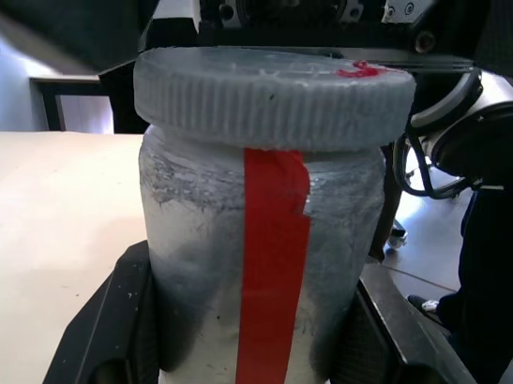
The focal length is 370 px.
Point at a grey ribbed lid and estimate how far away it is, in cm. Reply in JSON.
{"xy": [337, 110], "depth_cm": 5.5}
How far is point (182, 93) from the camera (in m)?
0.057
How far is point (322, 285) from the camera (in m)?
0.063
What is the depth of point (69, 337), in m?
0.062
